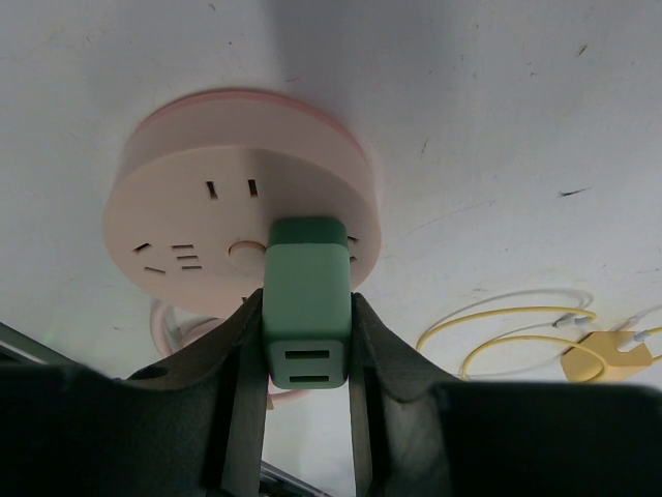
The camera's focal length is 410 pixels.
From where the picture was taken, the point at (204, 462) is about 0.065 m away.
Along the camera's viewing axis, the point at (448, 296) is 0.241 m out.
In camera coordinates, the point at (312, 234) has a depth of 0.129 m.
